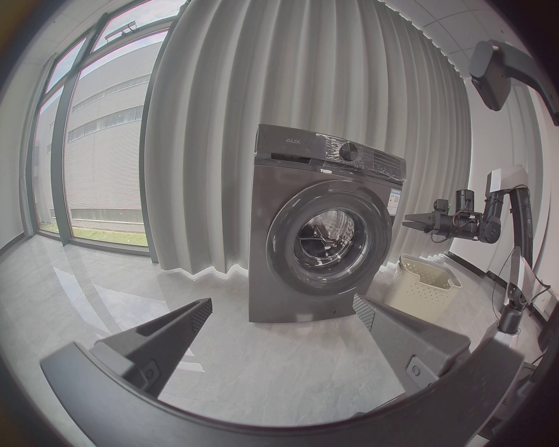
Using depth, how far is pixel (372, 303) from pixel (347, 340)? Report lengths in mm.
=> Approximately 788 mm
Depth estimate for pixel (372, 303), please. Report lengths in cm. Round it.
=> Approximately 7 cm
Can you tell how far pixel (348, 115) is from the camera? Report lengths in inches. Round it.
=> Approximately 31 in
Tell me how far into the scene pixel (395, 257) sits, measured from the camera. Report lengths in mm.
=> Approximately 1250 mm
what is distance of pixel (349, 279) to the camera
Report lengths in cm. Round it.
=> Approximately 62 cm
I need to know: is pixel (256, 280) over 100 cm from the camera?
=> No
